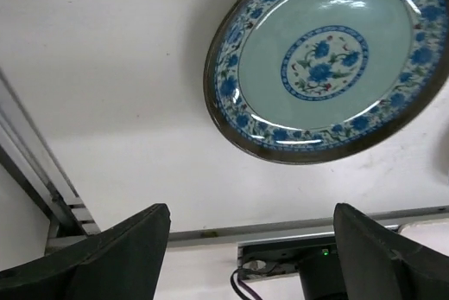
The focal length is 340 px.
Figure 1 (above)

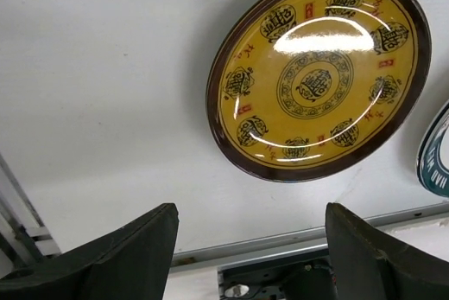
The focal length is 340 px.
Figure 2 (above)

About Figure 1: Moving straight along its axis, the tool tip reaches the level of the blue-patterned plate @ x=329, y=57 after 100 millimetres.
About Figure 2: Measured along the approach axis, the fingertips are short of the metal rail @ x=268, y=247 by 90 millimetres.
